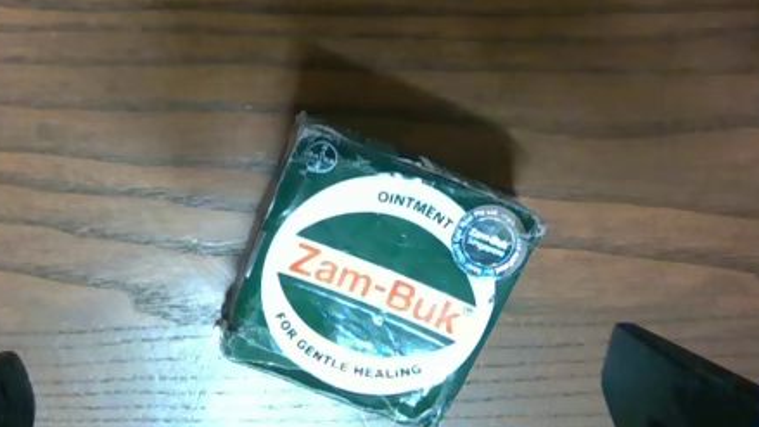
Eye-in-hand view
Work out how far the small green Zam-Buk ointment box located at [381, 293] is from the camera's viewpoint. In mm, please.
136mm
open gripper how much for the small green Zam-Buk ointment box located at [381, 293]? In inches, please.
2.4in
